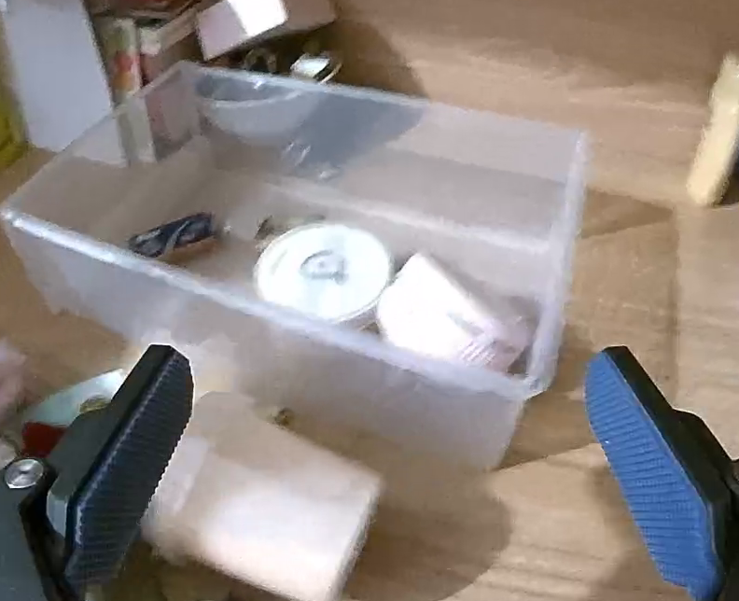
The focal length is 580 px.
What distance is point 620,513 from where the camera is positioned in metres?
0.21

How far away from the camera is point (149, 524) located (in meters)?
0.16

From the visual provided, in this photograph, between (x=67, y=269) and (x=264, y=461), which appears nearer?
(x=264, y=461)

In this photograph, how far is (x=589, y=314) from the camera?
29.0 centimetres

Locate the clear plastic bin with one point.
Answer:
(300, 331)

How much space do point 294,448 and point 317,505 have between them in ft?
0.08

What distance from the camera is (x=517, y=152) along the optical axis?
0.29 m

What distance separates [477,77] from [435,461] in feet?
0.90

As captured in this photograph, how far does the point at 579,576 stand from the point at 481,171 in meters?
0.21

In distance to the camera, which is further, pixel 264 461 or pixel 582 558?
pixel 582 558

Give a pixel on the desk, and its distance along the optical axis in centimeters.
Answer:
(581, 564), 20.3 centimeters

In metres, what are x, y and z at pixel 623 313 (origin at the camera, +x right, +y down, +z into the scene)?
(0.135, 0.010, 0.288)

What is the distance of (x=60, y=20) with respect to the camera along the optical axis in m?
0.32

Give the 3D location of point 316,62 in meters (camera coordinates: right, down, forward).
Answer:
(-0.036, -0.158, 0.362)

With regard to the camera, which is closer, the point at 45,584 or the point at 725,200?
the point at 45,584

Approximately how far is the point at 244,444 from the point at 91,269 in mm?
115

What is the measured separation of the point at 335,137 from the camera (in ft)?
1.09

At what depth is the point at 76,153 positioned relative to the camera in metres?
0.28

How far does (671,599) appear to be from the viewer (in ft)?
0.61
